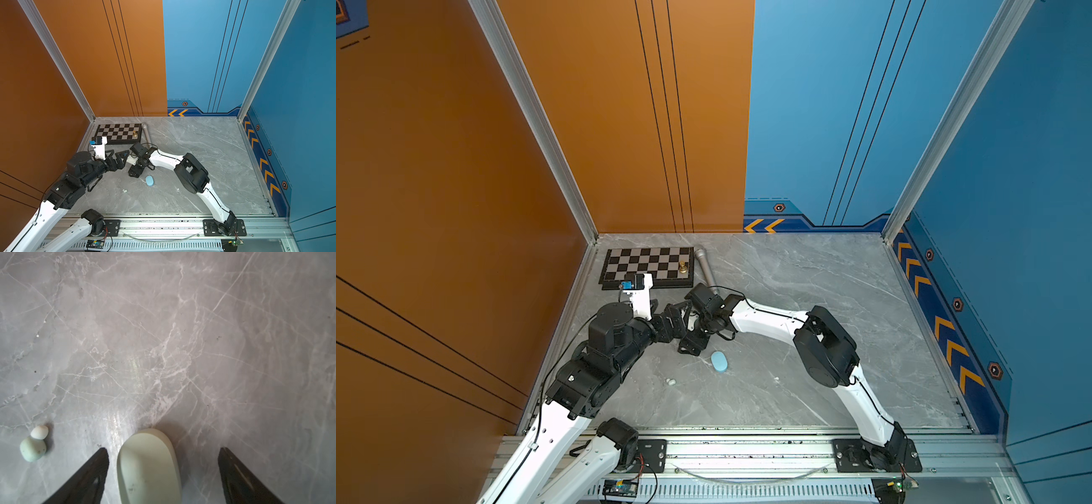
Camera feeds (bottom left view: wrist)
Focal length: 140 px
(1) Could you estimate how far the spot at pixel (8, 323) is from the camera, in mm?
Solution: 154 mm
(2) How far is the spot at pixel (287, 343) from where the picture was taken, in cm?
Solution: 11.7 cm
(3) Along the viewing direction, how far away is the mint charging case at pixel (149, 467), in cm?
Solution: 9.3 cm
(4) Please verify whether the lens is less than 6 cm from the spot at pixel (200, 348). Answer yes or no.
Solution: no
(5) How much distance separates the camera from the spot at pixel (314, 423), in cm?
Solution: 10.8 cm
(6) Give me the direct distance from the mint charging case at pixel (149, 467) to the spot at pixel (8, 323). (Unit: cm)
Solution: 21.5 cm
